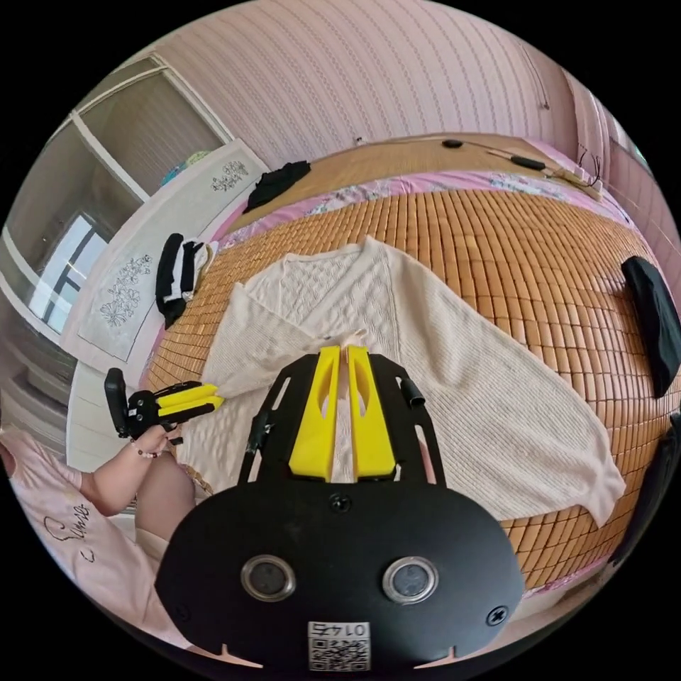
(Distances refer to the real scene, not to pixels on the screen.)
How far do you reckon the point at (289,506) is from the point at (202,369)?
About 23.3 inches apart.
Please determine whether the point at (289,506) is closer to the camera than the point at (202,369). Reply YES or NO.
YES
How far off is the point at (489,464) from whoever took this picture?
7.3 inches or so.
